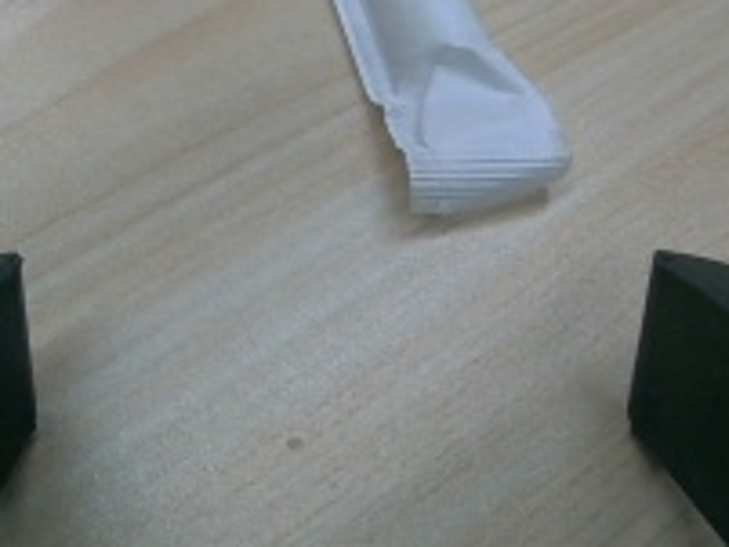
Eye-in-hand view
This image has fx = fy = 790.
What's the as-the-crow-flies distance from the spot at pixel 571,487 to the spot at pixel 687,182 in cm? Use a full sentence.
Measured point to point, the spot at pixel 571,487 and the spot at pixel 687,182 are 5.3 centimeters apart.

What distance separates the spot at pixel 687,182 from the camera in cm? Use a full sentence.
Measured from the camera, the spot at pixel 687,182 is 12.6 centimeters away.

Find the distance between the spot at pixel 277,436 and the camera. (in cm) Use a full sentence.
The camera sees the spot at pixel 277,436 at a depth of 10.1 centimeters.

Find the distance between the spot at pixel 571,487 and the camera. (in cm) Tell me briefly.
The depth of the spot at pixel 571,487 is 10.2 centimeters.

Which of these is closer to the viewer: the spot at pixel 505,114 or the spot at pixel 208,461? Use a full sentence.
Checking the spot at pixel 505,114 against the spot at pixel 208,461, the one with less depth is the spot at pixel 208,461.

the depth at the spot at pixel 585,266 in cm? Use a full sentence.
The distance between the lens and the spot at pixel 585,266 is 11.8 centimeters.

